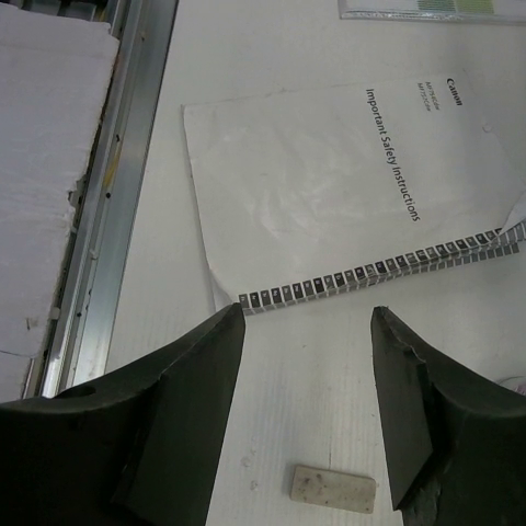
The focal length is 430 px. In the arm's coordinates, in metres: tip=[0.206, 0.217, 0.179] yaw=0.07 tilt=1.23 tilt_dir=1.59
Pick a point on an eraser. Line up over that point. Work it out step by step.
Eraser: pixel (333, 488)
Where the gripper would land: (280, 368)
Error right in the image: about 0.037 m
Error up in the image: about -0.076 m
Image right, in the arm's axes = (cos(yaw), sin(yaw)) = (cos(0.07), sin(0.07)) = (0.998, 0.070)
Image up, in the arm's axes = (-sin(yaw), cos(yaw)) = (-0.070, 0.998)
Move = error right * image right + error up * image up = 0.037 * (0.998, 0.070) + (-0.076) * (-0.070, 0.998) = (0.042, -0.073) m
Goal = tip + move = (0.206, 0.217) + (0.042, -0.073) = (0.248, 0.144) m
Length of the move = sqrt(0.042^2 + (-0.073)^2) = 0.084 m
Lined up to begin with (within 0.02 m)? 0.084 >= 0.02, so no
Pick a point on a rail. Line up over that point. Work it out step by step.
Rail: pixel (116, 197)
Where the gripper would land: (280, 368)
Error right in the image: about -0.133 m
Error up in the image: about 0.127 m
Image right, in the arm's axes = (cos(yaw), sin(yaw)) = (cos(0.07), sin(0.07)) = (0.998, 0.070)
Image up, in the arm's axes = (-sin(yaw), cos(yaw)) = (-0.070, 0.998)
Move = error right * image right + error up * image up = -0.133 * (0.998, 0.070) + 0.127 * (-0.070, 0.998) = (-0.142, 0.117) m
Goal = tip + move = (0.206, 0.217) + (-0.142, 0.117) = (0.064, 0.334) m
Length of the move = sqrt((-0.142)^2 + 0.117^2) = 0.184 m
Lined up to begin with (within 0.02 m)? 0.184 >= 0.02, so no
